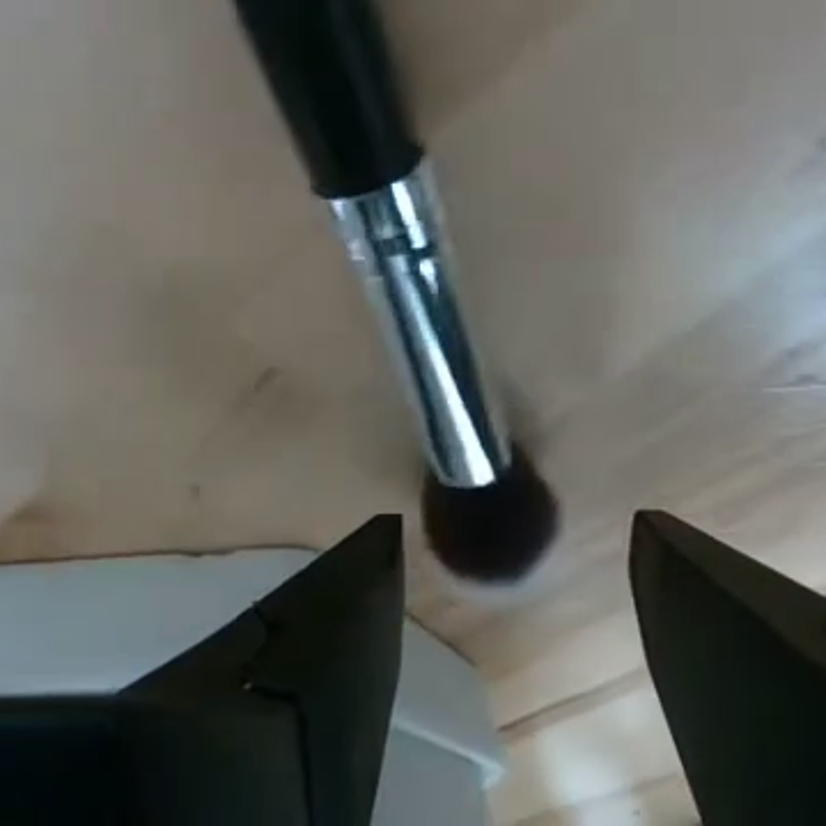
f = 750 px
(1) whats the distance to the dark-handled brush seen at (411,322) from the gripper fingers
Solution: 1.7 inches
